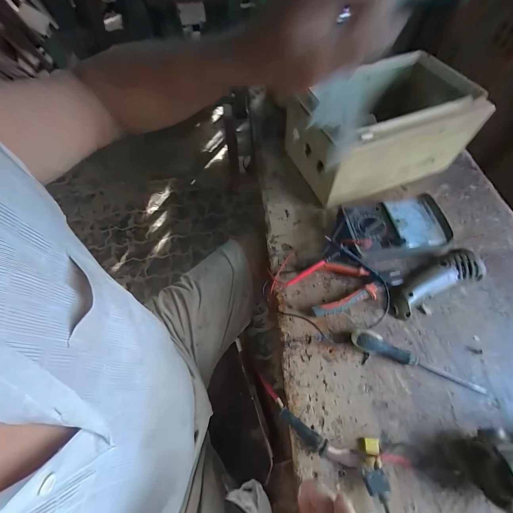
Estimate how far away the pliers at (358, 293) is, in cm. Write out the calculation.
Edge pixels: (321, 268), (402, 279)
Real span across the view ≈ 13.2 cm
Span in pixels = √((402 - 321)² + (279 - 268)²) = 82 px
Focal length ≈ 260 px
Distance = focal length · real span / span in pixels = 260 · 13.2 / 82 = 41.9 cm
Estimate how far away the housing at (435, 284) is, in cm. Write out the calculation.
Edge pixels: (391, 309), (482, 260)
Real span across the view ≈ 16.6 cm
Span in pixels = √((482 - 391)² + (309 - 260)²) = 103 px
Distance = focal length · real span / span in pixels = 260 · 16.6 / 103 = 41.9 cm
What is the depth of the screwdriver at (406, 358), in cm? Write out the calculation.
Edge pixels: (351, 341), (486, 389)
Real span across the view ≈ 20.0 cm
Span in pixels = √((486 - 351)² + (389 - 341)²) = 143 px
Distance = focal length · real span / span in pixels = 260 · 20.0 / 143 = 36.4 cm
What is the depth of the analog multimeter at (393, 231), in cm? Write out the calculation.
Edge pixels: (333, 238), (446, 220)
Real span across the view ≈ 20.1 cm
Span in pixels = √((446 - 333)² + (238 - 220)²) = 114 px
Distance = focal length · real span / span in pixels = 260 · 20.1 / 114 = 45.8 cm
